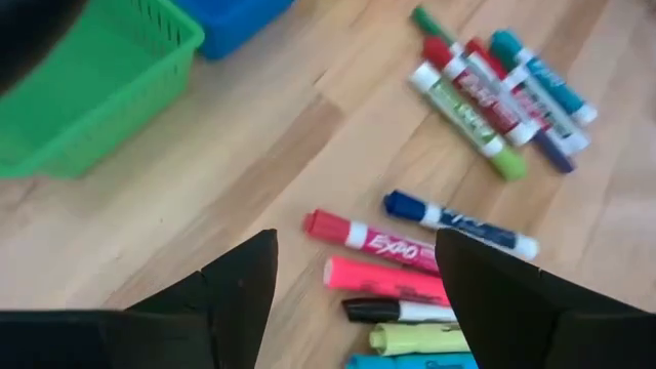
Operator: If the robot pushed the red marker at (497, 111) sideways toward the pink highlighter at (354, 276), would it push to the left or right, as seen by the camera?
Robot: left
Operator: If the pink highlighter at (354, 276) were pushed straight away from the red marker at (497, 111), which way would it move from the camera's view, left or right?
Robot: left
